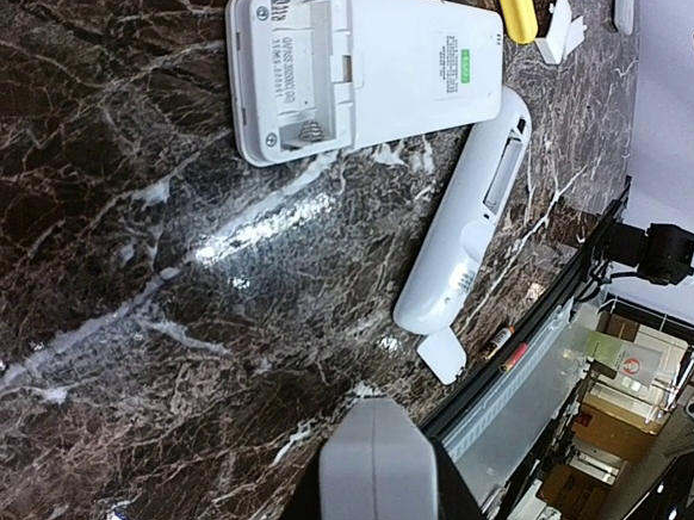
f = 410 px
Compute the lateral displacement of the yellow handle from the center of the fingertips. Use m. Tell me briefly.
Close to 0.081 meters right.

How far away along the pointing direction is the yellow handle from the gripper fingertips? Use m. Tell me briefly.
0.166 meters forward.

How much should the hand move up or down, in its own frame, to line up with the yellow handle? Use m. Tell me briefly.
Looks like 0.121 meters up.

